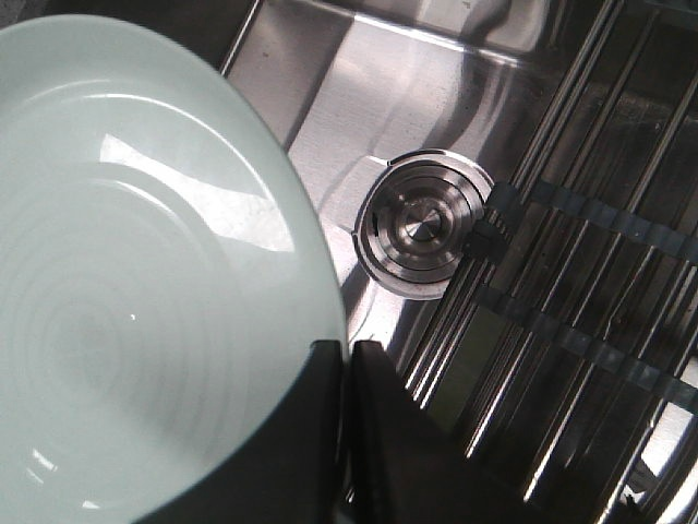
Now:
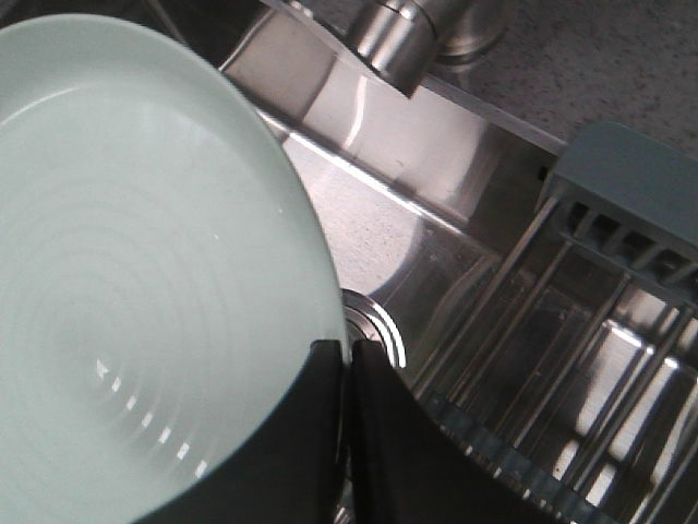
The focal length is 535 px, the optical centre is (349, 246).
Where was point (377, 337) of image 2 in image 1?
[469, 186]
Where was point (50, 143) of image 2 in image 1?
out of view
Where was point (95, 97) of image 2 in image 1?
out of view
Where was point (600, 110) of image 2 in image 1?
out of view
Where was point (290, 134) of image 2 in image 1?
[355, 17]
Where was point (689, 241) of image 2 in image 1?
out of view
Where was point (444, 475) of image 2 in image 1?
on the gripper
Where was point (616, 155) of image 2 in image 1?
out of view
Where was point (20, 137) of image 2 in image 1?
out of view
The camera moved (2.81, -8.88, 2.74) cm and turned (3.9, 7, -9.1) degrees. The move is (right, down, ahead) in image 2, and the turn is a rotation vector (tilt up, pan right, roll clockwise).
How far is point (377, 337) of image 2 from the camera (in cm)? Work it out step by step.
Same point in image 1: (469, 186)
Lens distortion: small
Corrected for the turn = (469, 186) rotated by (-3.9, -7, 9.1) degrees = (407, 237)
Parallax in y = 237 - 337 = -100 px
Pixels from centre = 237 - 246 = -9 px
Depth = (focal length × move down - pixels from centre × move ahead) / parallax = (535 × (-8.88) - (-9) × 2.74) / (-100) = (-4750.8 - (-24.66)) / (-100) = -4726.14 / (-100) = 47.3 cm
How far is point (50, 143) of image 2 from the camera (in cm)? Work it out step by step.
Same point in image 1: out of view, so can't triangulate
Estimated depth ≈ 16.4 cm
